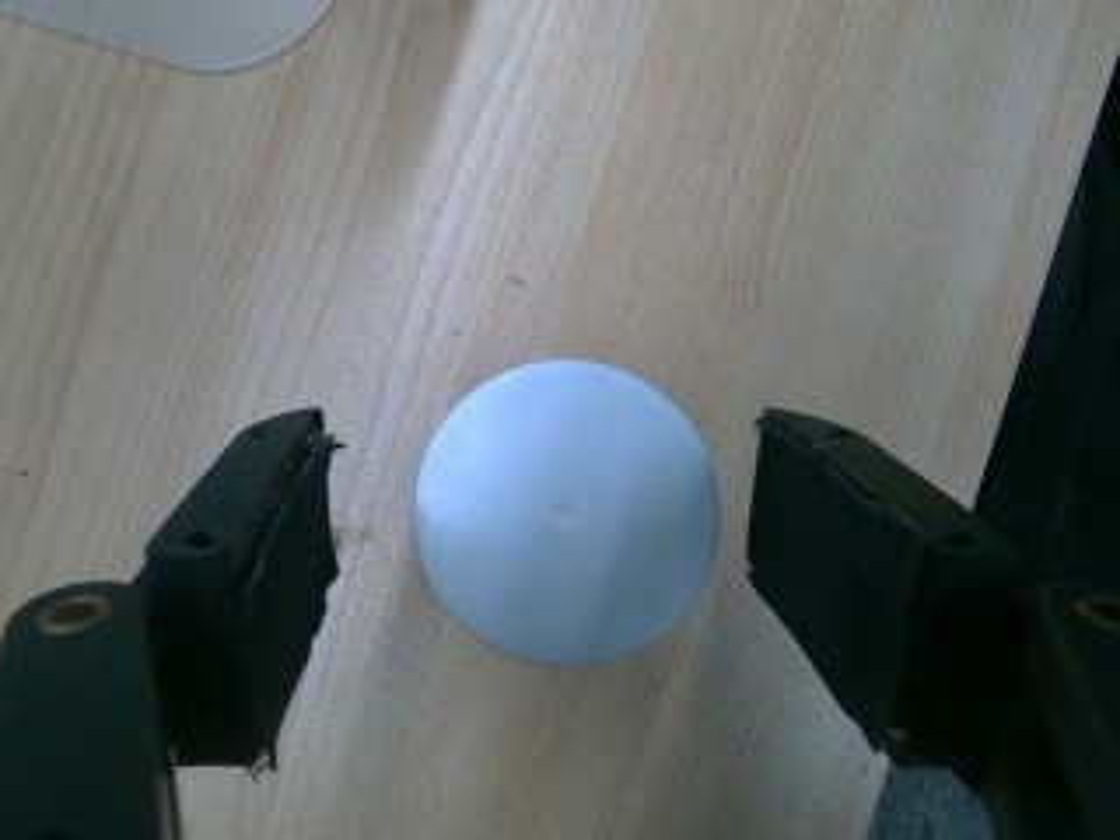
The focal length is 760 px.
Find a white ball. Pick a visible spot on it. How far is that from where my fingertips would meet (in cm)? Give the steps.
Where the fingertips would meet: at (527, 470), depth ≈ 11.4 cm
White ball: at (568, 488), depth ≈ 9.8 cm
Forward = object depth - fingertip depth = 9.8 - 11.4 = -1.6 cm
Right of the fingertips ≈ 0.4 cm
Down from the fingertips ≈ 0.1 cm
Straight-line distance = sqrt(forward^2 + right^2 + down^2) = sqrt((-1.6)^2 + 0.4^2 + 0.1^2) = 1.7 cm
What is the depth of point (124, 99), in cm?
16.2
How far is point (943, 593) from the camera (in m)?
0.068
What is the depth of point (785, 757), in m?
0.146
